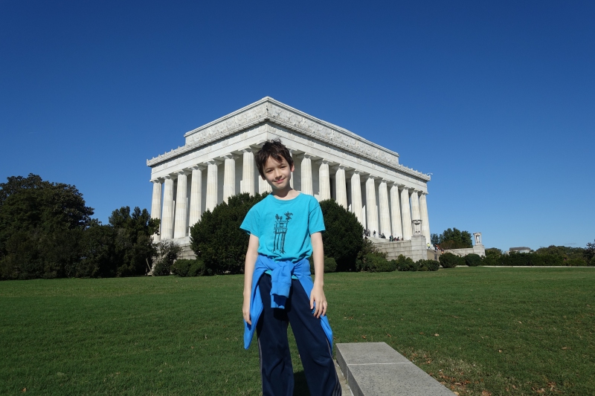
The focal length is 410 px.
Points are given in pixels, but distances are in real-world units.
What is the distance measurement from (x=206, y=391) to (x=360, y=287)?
14.4 metres

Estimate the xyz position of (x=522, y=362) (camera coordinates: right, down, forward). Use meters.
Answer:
(3.52, 2.59, 6.35)

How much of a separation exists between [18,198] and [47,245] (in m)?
26.5

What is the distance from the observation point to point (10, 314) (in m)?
11.5

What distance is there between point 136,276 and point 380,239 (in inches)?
1295

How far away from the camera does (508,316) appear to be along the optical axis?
33.6 ft

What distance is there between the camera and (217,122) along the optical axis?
184 feet

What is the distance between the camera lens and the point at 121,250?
34.8 m

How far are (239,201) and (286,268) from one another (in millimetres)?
33519

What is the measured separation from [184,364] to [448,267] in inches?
1578

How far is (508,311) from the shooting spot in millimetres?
10914

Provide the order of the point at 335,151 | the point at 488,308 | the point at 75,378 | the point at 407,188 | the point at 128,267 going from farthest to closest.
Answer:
1. the point at 407,188
2. the point at 335,151
3. the point at 128,267
4. the point at 488,308
5. the point at 75,378

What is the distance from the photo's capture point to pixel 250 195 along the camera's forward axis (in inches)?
1528

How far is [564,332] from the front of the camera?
8.36 metres

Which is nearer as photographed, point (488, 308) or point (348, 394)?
point (348, 394)

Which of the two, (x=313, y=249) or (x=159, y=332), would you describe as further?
(x=159, y=332)

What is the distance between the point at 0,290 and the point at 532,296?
2486 cm

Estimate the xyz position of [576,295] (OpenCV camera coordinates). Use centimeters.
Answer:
(949, 331, 1377)

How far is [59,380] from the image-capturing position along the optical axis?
577 cm

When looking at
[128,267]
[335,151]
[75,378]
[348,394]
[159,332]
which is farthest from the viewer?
[335,151]

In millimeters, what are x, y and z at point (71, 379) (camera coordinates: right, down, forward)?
(-3262, 2614, 5840)

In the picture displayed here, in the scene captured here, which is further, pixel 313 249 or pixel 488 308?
pixel 488 308

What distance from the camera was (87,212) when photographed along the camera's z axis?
216ft
